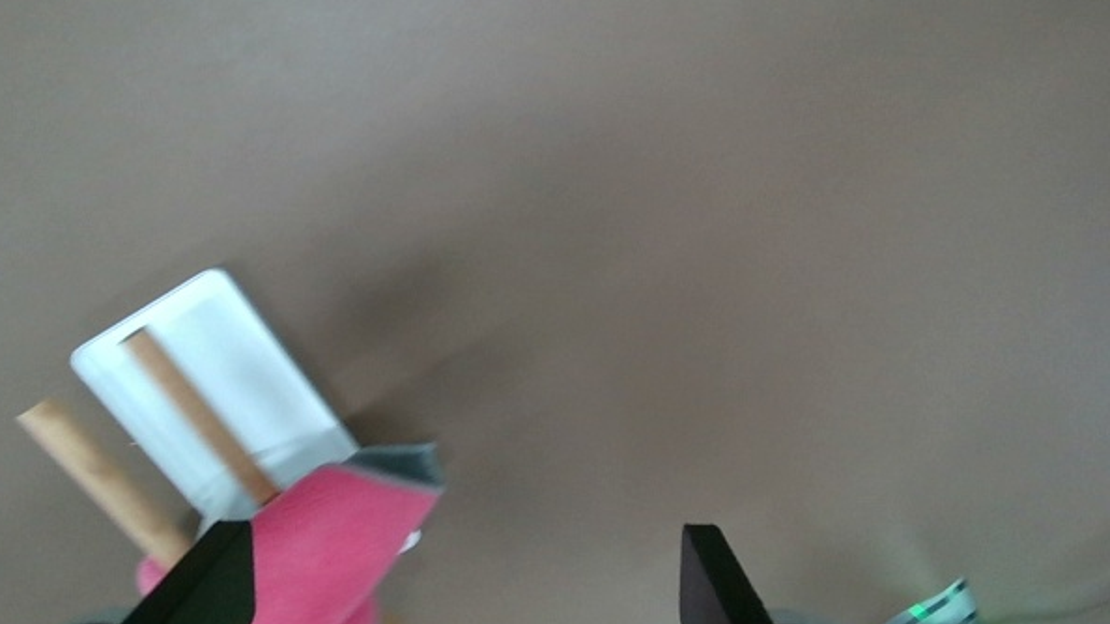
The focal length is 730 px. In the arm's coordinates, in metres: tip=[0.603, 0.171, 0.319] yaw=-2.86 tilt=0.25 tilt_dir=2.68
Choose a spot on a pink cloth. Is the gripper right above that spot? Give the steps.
Pink cloth: at (335, 531)
Going straight down, the gripper lands at: (408, 236)
Error right in the image ≈ -0.052 m
Error up in the image ≈ -0.135 m
Image right, in the arm's axes = (cos(yaw), sin(yaw)) = (cos(-2.86), sin(-2.86)) = (-0.961, -0.278)
Image up, in the arm's axes = (-sin(yaw), cos(yaw)) = (0.278, -0.961)
Move = error right × image right + error up × image up = -0.052 × (-0.961, -0.278) + (-0.135) × (0.278, -0.961) = (0.012, 0.144) m
Target = tip + move = (0.603, 0.171) + (0.012, 0.144) = (0.615, 0.315) m
Distance to move = √(0.012² + 0.144²) = 0.144 m
Lined up (within 0.02 m)? 0.144 ≥ 0.02, so no
